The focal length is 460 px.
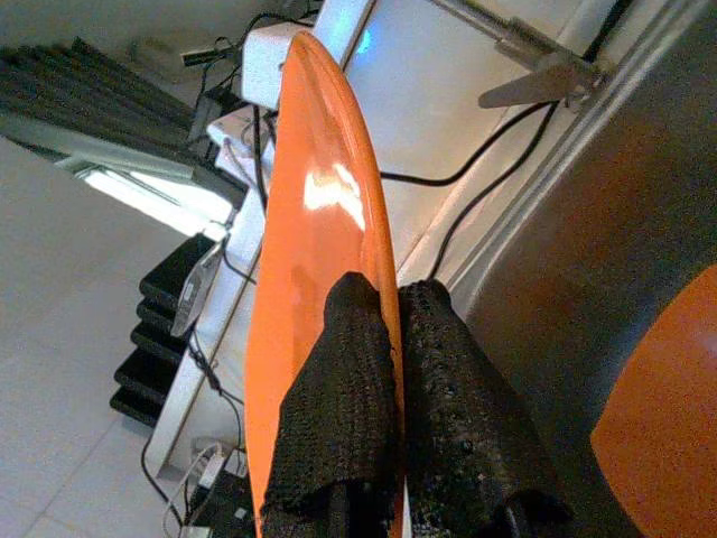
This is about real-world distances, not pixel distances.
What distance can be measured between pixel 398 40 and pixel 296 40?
0.275 metres

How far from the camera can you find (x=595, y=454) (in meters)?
0.325

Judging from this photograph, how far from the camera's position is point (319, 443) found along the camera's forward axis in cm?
6.0

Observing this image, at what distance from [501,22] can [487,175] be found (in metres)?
0.140

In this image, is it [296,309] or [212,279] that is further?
[212,279]

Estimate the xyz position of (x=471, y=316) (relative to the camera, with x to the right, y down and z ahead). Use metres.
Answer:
(0.103, 0.046, 0.396)

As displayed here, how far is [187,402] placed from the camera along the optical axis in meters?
0.718

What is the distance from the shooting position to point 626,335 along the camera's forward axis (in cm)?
38.2

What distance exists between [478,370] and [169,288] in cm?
67.6

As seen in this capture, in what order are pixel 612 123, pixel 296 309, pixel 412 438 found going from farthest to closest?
pixel 612 123
pixel 296 309
pixel 412 438

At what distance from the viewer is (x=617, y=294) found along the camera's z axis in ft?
1.232

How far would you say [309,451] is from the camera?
6.0 cm

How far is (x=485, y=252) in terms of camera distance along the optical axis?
0.407 meters

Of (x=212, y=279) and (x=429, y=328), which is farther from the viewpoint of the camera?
(x=212, y=279)

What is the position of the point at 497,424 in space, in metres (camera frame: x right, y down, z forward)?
(0.019, 0.022, 0.060)

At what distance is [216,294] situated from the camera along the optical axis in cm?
58.7

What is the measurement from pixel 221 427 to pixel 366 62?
0.613 metres

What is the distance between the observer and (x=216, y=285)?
0.578 m

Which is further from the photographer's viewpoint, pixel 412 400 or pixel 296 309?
pixel 296 309

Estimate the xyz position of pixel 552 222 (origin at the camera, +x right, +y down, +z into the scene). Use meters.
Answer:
(0.161, -0.035, 0.362)

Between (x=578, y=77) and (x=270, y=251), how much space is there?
0.893 ft

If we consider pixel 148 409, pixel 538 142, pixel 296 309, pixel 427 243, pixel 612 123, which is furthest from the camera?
pixel 148 409

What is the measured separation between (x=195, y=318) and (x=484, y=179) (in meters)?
0.410
